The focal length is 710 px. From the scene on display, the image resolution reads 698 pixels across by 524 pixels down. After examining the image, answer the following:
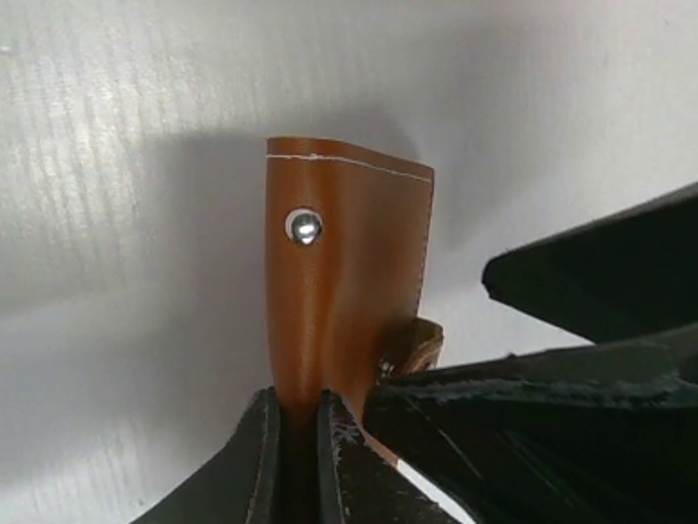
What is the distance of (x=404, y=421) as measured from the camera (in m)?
0.143

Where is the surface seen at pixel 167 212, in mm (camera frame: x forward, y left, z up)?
(168, 43, 11)

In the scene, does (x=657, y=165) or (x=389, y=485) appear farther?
(x=657, y=165)

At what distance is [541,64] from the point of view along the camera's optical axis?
0.719ft

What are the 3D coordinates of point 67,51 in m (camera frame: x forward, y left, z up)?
(0.152, 0.060, 0.044)

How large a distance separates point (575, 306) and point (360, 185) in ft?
0.265

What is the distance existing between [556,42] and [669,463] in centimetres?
14.9

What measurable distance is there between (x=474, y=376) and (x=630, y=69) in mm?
150

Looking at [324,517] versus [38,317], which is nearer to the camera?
[324,517]

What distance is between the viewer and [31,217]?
0.152 metres

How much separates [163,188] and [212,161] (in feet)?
0.044

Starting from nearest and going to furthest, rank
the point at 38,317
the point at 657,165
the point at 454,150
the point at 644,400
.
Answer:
the point at 644,400 → the point at 38,317 → the point at 454,150 → the point at 657,165

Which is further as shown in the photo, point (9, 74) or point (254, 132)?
point (254, 132)

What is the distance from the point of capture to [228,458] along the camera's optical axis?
10.2 centimetres

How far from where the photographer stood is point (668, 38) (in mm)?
245

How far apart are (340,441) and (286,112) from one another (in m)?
0.096

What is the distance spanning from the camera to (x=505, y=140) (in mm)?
217

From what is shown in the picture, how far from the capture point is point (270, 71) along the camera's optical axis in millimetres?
176

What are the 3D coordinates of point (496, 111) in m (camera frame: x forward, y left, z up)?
(0.213, -0.042, 0.043)

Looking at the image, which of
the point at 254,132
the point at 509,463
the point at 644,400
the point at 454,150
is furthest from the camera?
the point at 454,150

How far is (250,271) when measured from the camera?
181 mm

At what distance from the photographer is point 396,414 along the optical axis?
0.144 m
